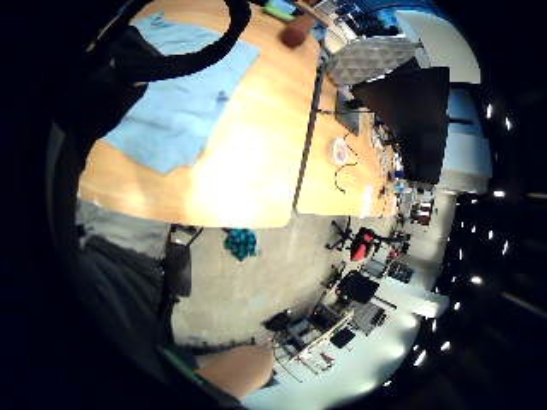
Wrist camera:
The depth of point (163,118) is 18 cm.
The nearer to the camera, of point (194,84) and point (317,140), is point (194,84).
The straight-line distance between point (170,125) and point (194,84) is 10 cm.
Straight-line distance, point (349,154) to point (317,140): 26 cm.
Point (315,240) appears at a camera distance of 165 cm.
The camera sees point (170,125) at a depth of 19 cm.
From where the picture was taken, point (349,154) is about 62 cm away.
